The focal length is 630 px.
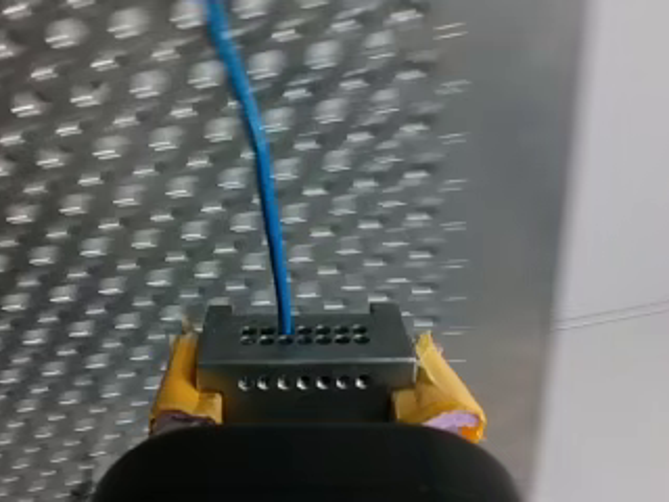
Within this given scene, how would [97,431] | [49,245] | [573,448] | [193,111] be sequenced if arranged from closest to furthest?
[193,111] < [49,245] < [97,431] < [573,448]

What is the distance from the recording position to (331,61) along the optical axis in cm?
21.5

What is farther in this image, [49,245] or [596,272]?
[596,272]

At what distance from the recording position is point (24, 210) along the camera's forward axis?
0.227 metres

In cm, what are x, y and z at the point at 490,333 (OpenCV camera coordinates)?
(7.3, 3.9, 30.2)

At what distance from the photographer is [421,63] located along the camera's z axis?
22.1 cm

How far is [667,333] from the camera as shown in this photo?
32.3 centimetres

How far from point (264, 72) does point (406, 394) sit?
0.132m

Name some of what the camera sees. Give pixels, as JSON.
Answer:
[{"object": "blue cable", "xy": [260, 176]}]

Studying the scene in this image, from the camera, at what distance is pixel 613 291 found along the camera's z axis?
300 mm

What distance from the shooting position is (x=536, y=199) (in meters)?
0.261

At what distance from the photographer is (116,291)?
25.5cm

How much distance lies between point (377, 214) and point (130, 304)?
0.359 ft

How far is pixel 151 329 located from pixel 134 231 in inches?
2.02

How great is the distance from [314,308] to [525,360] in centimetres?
11.4

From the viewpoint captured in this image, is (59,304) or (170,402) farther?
(59,304)

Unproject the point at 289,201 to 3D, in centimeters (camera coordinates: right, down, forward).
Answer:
(-1.7, -1.9, 24.3)

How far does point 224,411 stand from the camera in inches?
4.78
